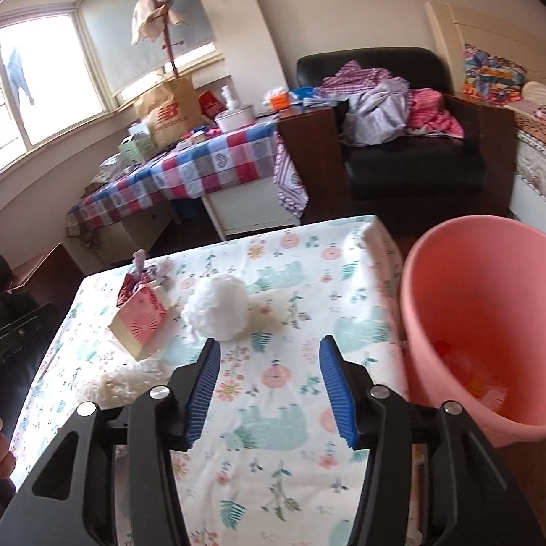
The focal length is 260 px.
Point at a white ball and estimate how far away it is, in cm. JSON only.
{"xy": [217, 310], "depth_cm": 22.4}
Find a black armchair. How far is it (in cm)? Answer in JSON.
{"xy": [410, 167], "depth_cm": 72.6}
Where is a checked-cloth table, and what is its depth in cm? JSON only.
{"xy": [206, 167], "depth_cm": 90.6}
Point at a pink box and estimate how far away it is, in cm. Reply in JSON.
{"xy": [139, 318], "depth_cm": 26.3}
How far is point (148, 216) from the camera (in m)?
1.37
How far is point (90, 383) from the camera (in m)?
0.18
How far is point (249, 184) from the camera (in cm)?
96.5
